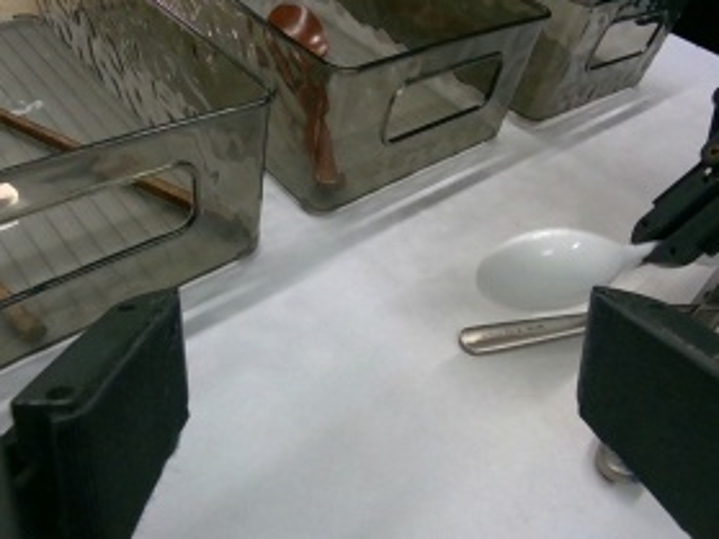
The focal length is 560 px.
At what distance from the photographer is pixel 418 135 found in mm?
285

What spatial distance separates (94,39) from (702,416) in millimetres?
330

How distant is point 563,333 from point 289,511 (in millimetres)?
139

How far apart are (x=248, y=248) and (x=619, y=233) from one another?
0.199 m

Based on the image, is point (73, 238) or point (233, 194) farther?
point (73, 238)

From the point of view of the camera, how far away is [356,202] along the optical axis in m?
0.285

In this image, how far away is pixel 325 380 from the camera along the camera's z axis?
20.9 centimetres

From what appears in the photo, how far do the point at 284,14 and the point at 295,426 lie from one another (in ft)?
0.922

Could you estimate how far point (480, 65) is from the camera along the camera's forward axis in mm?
308

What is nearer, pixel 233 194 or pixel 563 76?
pixel 233 194

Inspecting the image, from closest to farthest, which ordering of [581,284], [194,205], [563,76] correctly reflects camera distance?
1. [194,205]
2. [581,284]
3. [563,76]

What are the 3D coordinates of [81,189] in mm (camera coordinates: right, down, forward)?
(-83, -24, 164)

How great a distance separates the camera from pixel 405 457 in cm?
19.3

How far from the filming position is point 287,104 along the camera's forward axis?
247 millimetres

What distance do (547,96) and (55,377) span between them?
34.5cm

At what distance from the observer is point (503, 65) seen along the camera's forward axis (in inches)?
11.75

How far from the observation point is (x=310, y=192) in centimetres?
26.6

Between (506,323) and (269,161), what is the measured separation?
5.43 inches

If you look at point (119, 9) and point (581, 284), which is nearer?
point (581, 284)

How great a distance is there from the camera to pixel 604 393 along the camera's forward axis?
0.296 ft

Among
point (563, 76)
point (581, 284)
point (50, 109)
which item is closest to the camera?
point (581, 284)

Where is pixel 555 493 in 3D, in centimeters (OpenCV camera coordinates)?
(6.8, 7.8, 19.4)

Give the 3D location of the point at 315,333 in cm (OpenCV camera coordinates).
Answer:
(-1.8, 2.6, 22.3)
